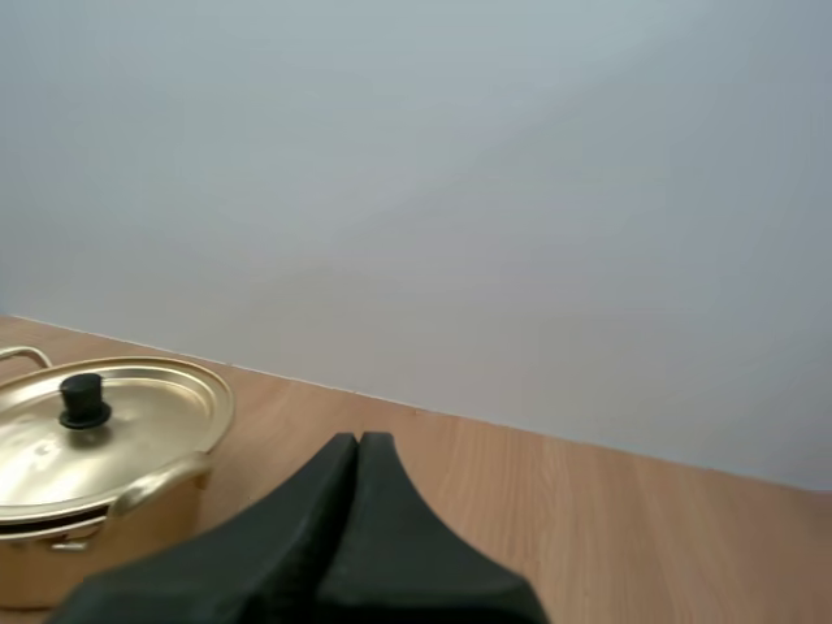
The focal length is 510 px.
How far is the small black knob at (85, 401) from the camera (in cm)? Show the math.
Actual size: about 3.2 cm
Endpoints: (85, 373), (85, 428)
Apparent size = 428 - 373 = 55 px
Distance = focal length * actual size / apparent size = 510 * 3.2 / 55 = 29.7 cm
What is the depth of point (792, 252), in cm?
39.1
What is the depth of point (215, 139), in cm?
46.7
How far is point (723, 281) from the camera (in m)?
0.410
